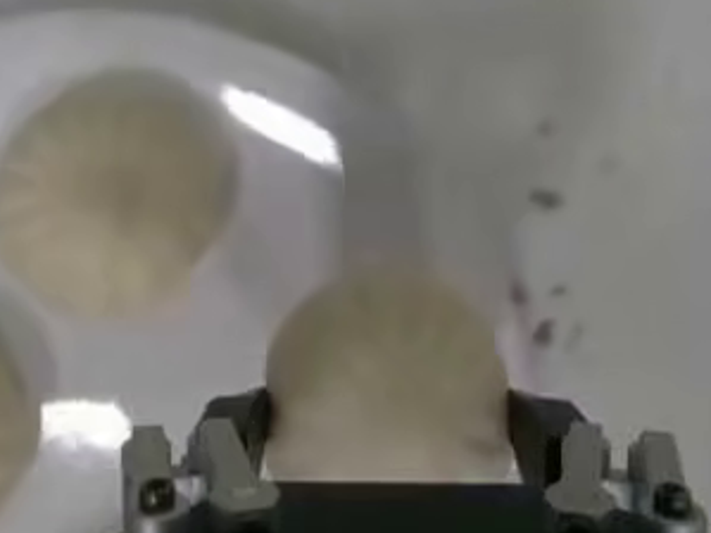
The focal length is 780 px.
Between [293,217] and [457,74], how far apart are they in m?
0.10

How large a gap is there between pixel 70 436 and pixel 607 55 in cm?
30.5

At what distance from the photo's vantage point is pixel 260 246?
0.34m

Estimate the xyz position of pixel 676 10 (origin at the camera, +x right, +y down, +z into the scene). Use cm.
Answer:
(16.2, -12.9, 38.5)

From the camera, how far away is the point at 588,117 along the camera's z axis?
378mm

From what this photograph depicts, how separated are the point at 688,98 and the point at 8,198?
1.059 ft

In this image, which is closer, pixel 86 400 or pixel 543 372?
pixel 86 400

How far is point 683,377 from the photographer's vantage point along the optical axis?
390 millimetres

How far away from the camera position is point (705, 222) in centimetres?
39.1

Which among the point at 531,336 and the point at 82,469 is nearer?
the point at 82,469

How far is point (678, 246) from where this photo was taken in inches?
15.30

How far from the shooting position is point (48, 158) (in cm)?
31.5

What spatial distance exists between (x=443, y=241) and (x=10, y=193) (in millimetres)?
190

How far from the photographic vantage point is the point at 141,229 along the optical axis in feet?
1.08

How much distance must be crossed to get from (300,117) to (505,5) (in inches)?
4.50

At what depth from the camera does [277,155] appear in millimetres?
346

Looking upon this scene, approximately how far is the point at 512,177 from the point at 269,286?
0.416 feet

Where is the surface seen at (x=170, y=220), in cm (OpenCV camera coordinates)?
(-7.9, -2.0, 33.2)

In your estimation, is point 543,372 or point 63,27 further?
point 543,372

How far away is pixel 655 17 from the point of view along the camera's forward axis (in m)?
0.38

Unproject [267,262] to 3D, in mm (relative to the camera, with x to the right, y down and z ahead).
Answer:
(-39, -2, 343)
